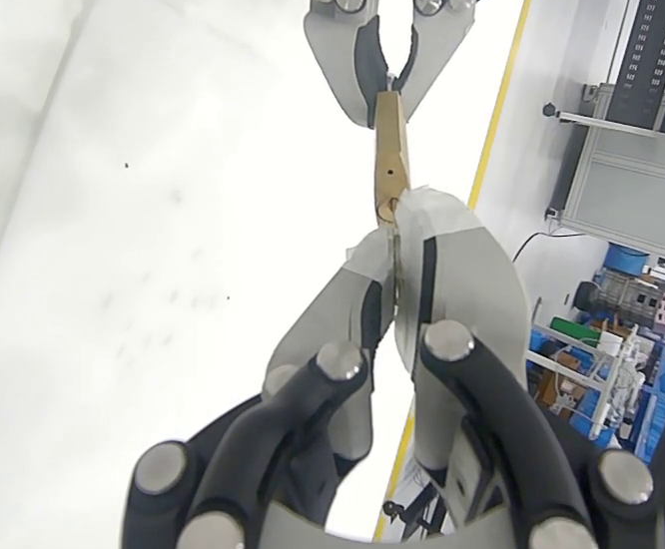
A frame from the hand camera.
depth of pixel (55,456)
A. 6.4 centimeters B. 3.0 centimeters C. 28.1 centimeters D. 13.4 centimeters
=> C
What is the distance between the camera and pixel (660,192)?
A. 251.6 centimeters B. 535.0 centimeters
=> A
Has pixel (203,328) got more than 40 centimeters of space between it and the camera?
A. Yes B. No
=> B
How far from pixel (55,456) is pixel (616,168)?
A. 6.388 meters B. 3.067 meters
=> B
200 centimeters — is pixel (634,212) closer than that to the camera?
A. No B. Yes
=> A
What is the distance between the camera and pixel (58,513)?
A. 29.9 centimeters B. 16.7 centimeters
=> A
